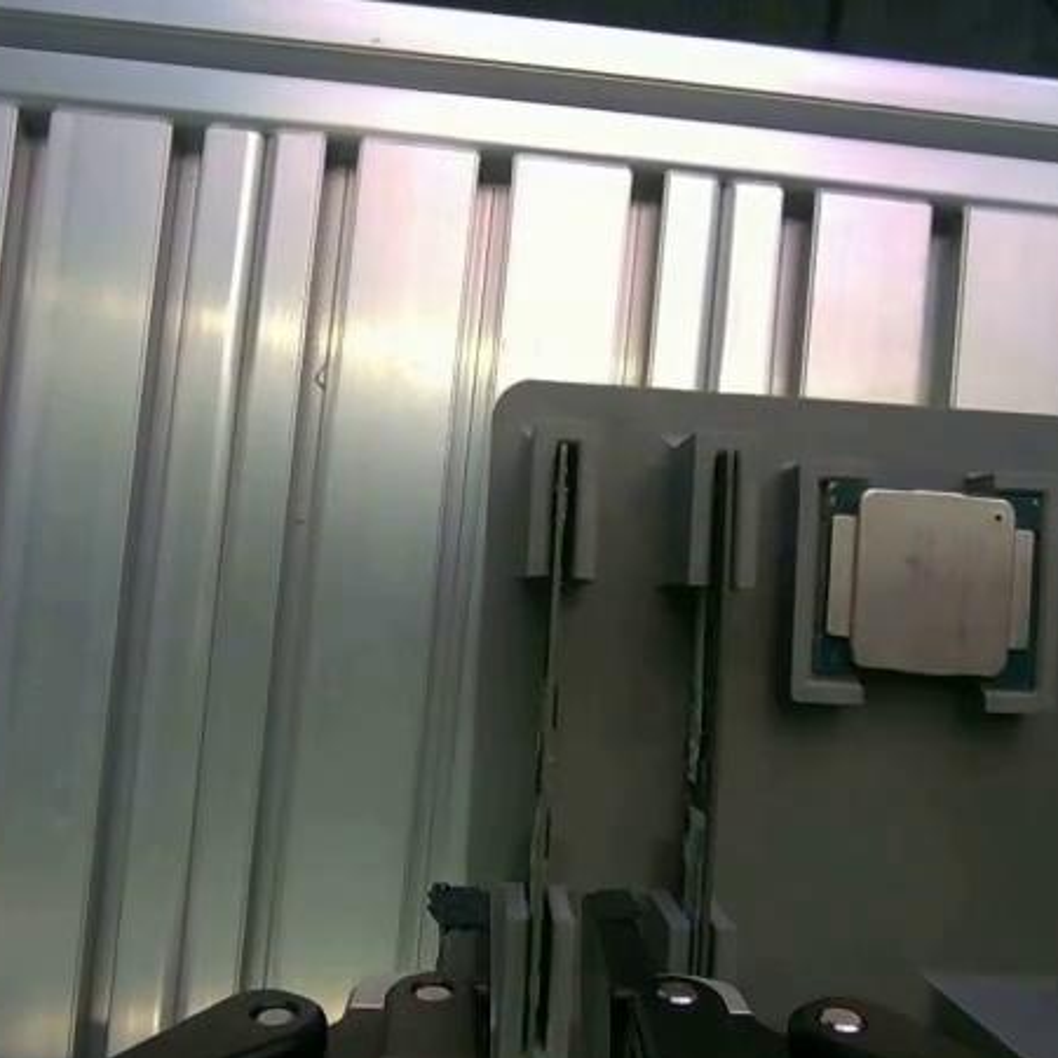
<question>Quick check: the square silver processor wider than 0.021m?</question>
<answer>yes</answer>
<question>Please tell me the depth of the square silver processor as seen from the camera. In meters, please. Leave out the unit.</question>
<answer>0.22</answer>
